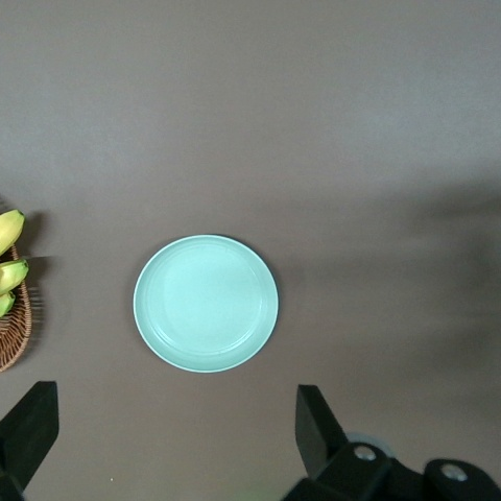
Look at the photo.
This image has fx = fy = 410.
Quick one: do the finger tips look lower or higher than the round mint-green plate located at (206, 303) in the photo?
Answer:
In the photo, the finger tips appear lower than the round mint-green plate located at (206, 303).
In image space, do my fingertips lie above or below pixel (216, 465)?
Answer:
The fingertips appear above pixel (216, 465) in the image.
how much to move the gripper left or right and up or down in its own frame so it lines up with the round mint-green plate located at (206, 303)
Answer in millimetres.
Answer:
Shift 13 millimetres right and 43 millimetres down.
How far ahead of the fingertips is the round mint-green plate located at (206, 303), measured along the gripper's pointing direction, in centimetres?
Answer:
Roughly 41.1 centimetres ahead of the tips.
